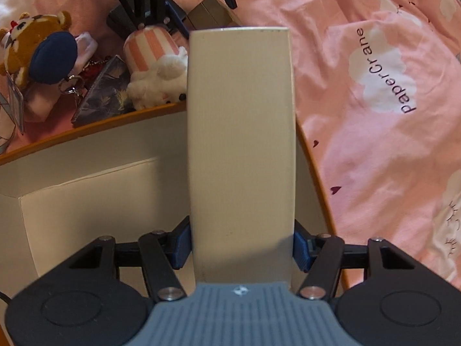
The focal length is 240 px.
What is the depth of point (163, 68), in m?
0.20
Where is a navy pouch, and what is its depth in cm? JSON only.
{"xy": [54, 57], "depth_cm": 13.7}
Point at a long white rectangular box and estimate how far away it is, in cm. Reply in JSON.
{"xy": [240, 128], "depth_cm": 9.7}
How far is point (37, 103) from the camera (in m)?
0.16
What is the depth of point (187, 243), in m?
0.10
